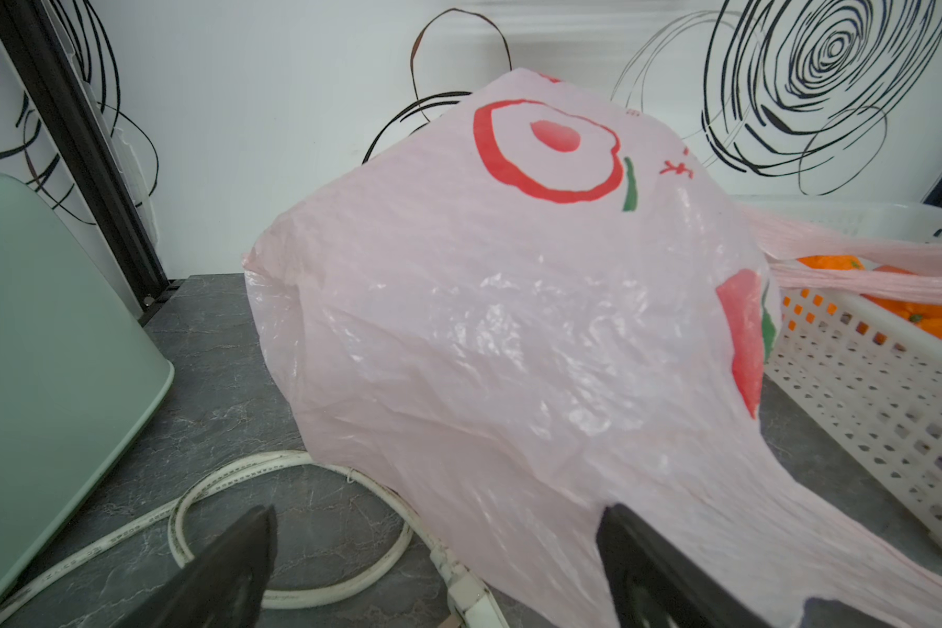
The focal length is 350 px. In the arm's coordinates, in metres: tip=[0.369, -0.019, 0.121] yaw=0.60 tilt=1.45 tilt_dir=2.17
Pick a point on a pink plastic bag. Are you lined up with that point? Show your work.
Pink plastic bag: pixel (514, 299)
Going straight down, the gripper lands: below the picture
Error right in the picture ~ 0.023 m
Error up in the picture ~ 0.040 m
Picture right, in the arm's axes = (cos(yaw), sin(yaw)) = (cos(0.60), sin(0.60)) = (0.825, 0.565)
Picture up, in the arm's axes = (-sin(yaw), cos(yaw)) = (-0.565, 0.825)
Move = error right * picture right + error up * picture up = 0.023 * (0.825, 0.565) + 0.040 * (-0.565, 0.825) = (-0.004, 0.046) m
Target = tip + move = (0.369, -0.019) + (-0.004, 0.046) = (0.365, 0.027) m
Distance to move = sqrt((-0.004)**2 + 0.046**2) = 0.046 m
Lined up (within 0.02 m)? 0.046 >= 0.02, so no
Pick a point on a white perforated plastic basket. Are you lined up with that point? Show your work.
White perforated plastic basket: pixel (839, 382)
Going straight down, the gripper lands: below the picture
Error right in the picture ~ 0.317 m
Error up in the picture ~ 0.149 m
Picture right, in the arm's axes = (cos(yaw), sin(yaw)) = (cos(0.60), sin(0.60)) = (0.825, 0.565)
Picture up, in the arm's axes = (-sin(yaw), cos(yaw)) = (-0.565, 0.825)
Move = error right * picture right + error up * picture up = 0.317 * (0.825, 0.565) + 0.149 * (-0.565, 0.825) = (0.177, 0.302) m
Target = tip + move = (0.369, -0.019) + (0.177, 0.302) = (0.546, 0.283) m
Distance to move = sqrt(0.177**2 + 0.302**2) = 0.350 m
Lined up (within 0.02 m)? 0.350 >= 0.02, so no
